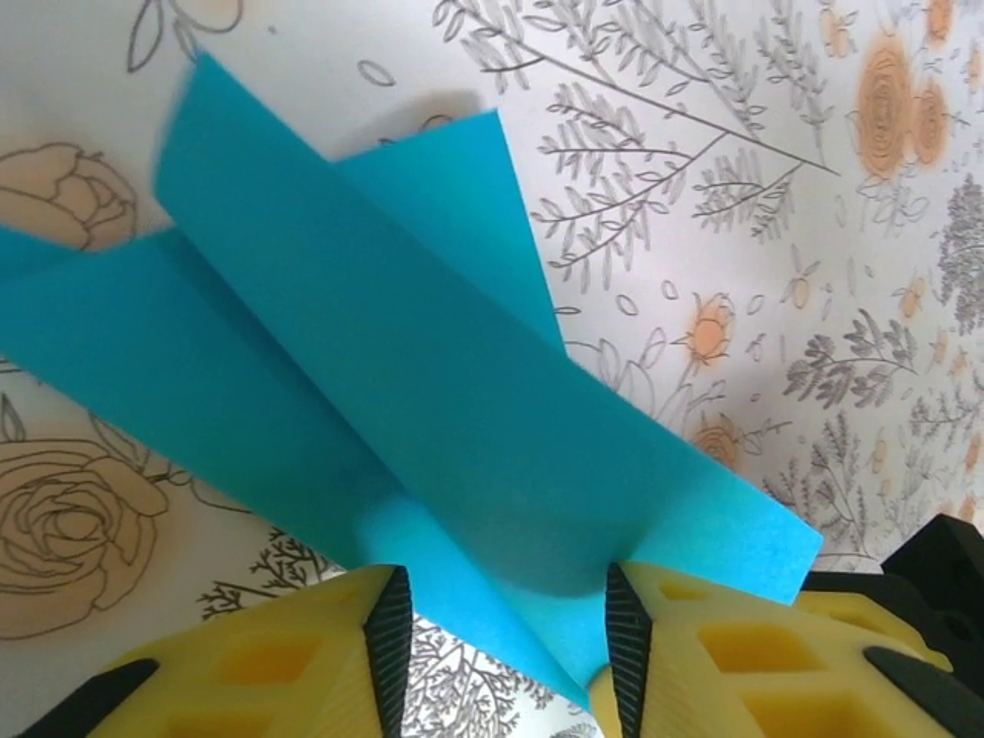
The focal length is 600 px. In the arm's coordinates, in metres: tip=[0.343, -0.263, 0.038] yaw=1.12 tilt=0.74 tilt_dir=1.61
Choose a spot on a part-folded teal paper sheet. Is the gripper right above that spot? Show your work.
Part-folded teal paper sheet: pixel (428, 342)
Going straight down, the gripper lands at: (483, 574)
Offset right in the image ≈ -0.008 m
Offset up in the image ≈ 0.039 m
Image right, in the arm's axes = (cos(yaw), sin(yaw)) = (cos(1.12), sin(1.12)) = (0.436, 0.900)
Image up, in the arm's axes = (-sin(yaw), cos(yaw)) = (-0.900, 0.436)
Move = offset right * image right + offset up * image up = -0.008 * (0.436, 0.900) + 0.039 * (-0.900, 0.436) = (-0.039, 0.010) m
New position = tip + move = (0.343, -0.263) + (-0.039, 0.010) = (0.304, -0.253) m
Distance to move = sqrt((-0.039)^2 + 0.010^2) = 0.040 m
Lined up (within 0.02 m)? 0.040 >= 0.02, so no
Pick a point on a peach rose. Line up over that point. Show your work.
Peach rose: pixel (77, 511)
Going straight down, the gripper lands at: (483, 574)
Offset right in the image ≈ -0.053 m
Offset up in the image ≈ 0.019 m
Image right, in the arm's axes = (cos(yaw), sin(yaw)) = (cos(1.12), sin(1.12)) = (0.436, 0.900)
Image up, in the arm's axes = (-sin(yaw), cos(yaw)) = (-0.900, 0.436)
Move = offset right * image right + offset up * image up = -0.053 * (0.436, 0.900) + 0.019 * (-0.900, 0.436) = (-0.040, -0.039) m
New position = tip + move = (0.343, -0.263) + (-0.040, -0.039) = (0.303, -0.302) m
Distance to move = sqrt((-0.040)^2 + (-0.039)^2) = 0.056 m
Lined up already (within 0.02 m)? 0.056 >= 0.02, so no
